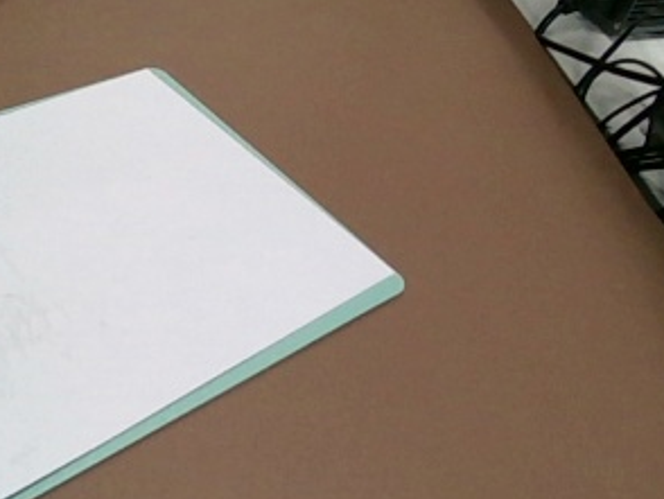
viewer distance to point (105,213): 0.43m.
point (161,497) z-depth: 0.33m.
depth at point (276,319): 0.41m.
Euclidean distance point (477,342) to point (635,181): 0.21m.
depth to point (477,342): 0.43m.
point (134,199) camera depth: 0.45m.
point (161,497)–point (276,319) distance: 0.11m.
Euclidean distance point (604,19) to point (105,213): 0.46m.
